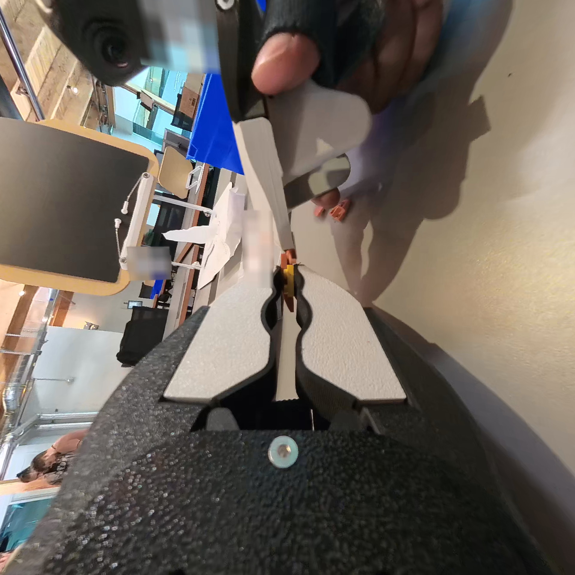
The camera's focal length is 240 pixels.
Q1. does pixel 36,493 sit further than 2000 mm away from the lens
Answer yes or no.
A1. yes

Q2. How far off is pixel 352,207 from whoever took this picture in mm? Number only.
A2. 176

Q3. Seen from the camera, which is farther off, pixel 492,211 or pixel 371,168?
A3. pixel 371,168

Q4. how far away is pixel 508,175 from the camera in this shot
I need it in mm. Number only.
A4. 99

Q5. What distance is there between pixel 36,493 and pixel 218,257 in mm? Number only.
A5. 7416

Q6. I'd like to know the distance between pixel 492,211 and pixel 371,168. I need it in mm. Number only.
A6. 89

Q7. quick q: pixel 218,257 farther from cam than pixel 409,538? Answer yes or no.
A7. yes

